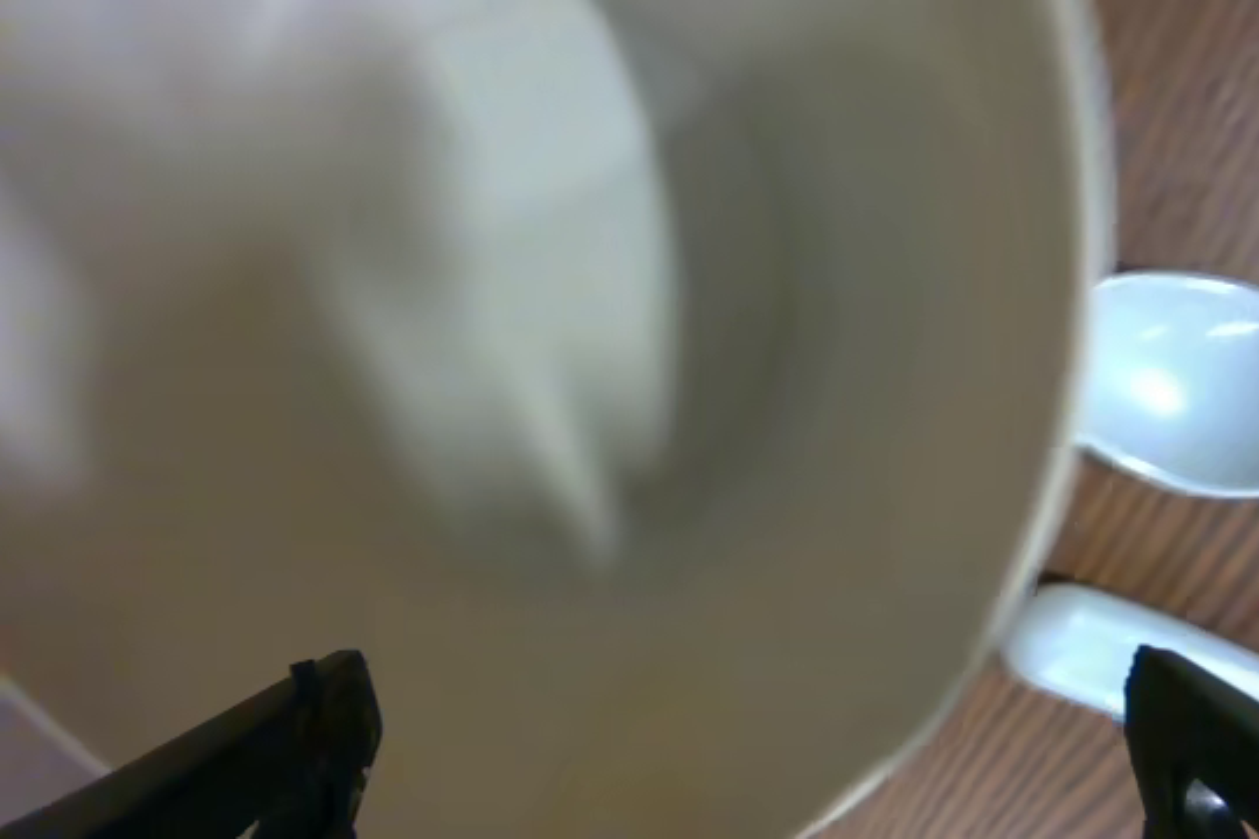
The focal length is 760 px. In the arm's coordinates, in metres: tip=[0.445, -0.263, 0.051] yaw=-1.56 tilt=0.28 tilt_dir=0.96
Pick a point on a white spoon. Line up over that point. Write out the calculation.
White spoon: at (1239, 406)
Where the gripper would land: (799, 521)
Error right in the image ≈ 0.070 m
Error up in the image ≈ 0.029 m
Image right, in the arm's axes = (cos(yaw), sin(yaw)) = (cos(-1.56), sin(-1.56)) = (0.011, -1.000)
Image up, in the arm's axes = (-sin(yaw), cos(yaw)) = (1.000, 0.011)
Move = error right · image right + error up · image up = 0.070 · (0.011, -1.000) + 0.029 · (1.000, 0.011) = (0.030, -0.070) m
New position = tip + move = (0.445, -0.263) + (0.030, -0.070) = (0.475, -0.333) m
Length of the move = √(0.030² + (-0.070)²) = 0.076 m
Lined up to begin with (within 0.02 m)? 0.076 ≥ 0.02, so no
